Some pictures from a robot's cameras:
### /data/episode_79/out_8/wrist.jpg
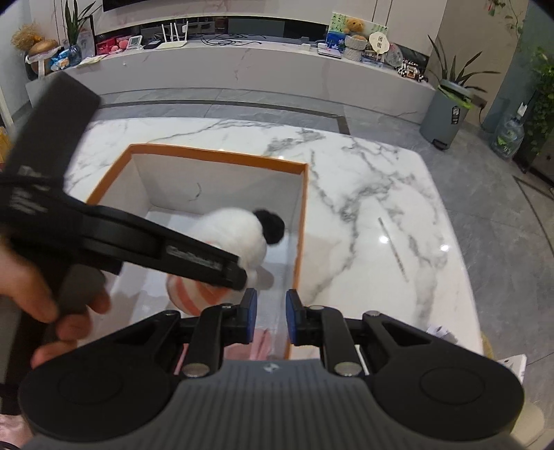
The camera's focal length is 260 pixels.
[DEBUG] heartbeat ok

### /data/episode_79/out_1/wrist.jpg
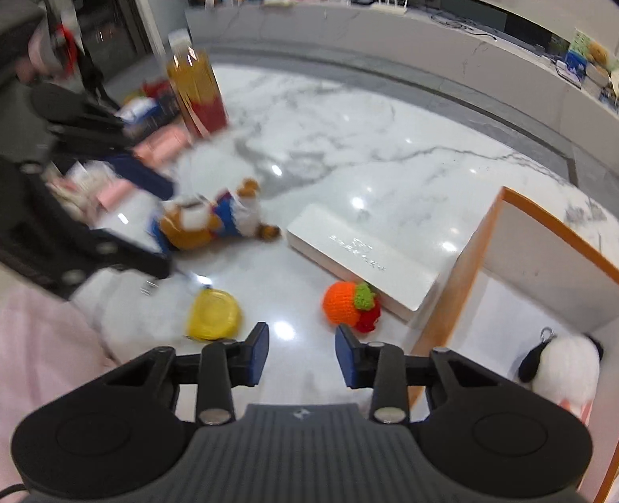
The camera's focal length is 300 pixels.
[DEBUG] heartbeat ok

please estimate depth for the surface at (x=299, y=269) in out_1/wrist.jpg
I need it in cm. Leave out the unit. 30.9
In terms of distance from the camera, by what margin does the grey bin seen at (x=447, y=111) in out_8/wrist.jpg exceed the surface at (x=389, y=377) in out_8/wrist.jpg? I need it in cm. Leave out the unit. 110.5
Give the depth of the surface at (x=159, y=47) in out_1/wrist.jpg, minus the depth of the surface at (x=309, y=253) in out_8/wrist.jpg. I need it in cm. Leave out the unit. 150.0
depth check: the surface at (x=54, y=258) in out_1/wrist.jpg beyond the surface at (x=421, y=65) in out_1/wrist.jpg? no
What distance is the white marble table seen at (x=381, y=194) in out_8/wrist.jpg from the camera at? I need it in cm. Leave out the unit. 41.2
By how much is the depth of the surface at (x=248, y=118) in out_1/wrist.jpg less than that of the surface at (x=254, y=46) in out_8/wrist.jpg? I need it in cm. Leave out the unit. 81.0
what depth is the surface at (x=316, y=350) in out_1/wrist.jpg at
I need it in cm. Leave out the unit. 26.5
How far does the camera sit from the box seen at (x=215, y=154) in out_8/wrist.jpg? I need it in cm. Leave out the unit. 26.2
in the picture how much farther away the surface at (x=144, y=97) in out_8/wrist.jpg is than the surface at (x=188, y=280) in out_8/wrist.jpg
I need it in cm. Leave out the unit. 120.9
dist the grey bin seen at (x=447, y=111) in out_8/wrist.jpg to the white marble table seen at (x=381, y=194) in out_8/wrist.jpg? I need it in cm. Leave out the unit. 130.6
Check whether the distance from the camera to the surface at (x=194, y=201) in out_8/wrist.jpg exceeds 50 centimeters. no
